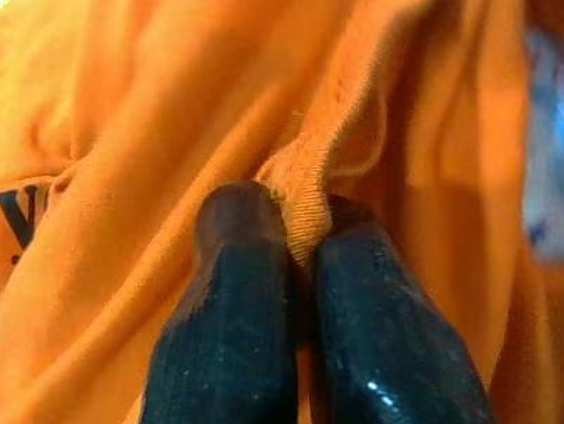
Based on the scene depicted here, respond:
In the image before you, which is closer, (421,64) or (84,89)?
(421,64)

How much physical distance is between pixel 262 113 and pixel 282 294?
0.054 metres

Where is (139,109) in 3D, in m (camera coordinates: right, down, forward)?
(-0.031, -0.022, 0.118)

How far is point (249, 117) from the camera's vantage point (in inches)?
4.49

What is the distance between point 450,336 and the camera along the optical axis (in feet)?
0.214

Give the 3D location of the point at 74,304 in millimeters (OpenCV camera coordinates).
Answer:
(-47, 21, 125)

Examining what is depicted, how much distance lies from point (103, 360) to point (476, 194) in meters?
0.085

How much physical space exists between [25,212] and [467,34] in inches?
4.71

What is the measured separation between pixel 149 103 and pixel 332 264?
0.206ft

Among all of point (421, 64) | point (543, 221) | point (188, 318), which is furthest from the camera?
point (543, 221)

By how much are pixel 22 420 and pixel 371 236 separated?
3.77 inches

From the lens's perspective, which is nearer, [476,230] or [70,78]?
[476,230]

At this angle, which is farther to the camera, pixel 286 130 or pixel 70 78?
pixel 70 78

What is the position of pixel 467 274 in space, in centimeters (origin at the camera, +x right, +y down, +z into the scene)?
(3.5, 1.2, 11.0)

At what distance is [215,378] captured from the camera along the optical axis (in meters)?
0.059

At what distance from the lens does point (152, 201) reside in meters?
0.121

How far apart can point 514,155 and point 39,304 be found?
0.107 metres

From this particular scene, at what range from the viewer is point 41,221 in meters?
0.146

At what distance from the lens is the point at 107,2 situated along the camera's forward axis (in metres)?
0.140

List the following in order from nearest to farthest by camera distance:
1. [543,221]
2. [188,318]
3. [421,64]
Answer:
1. [188,318]
2. [421,64]
3. [543,221]

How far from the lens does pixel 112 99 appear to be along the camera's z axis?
0.437ft

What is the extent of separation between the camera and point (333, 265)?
2.91 inches

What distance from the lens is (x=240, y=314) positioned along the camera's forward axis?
2.53 inches
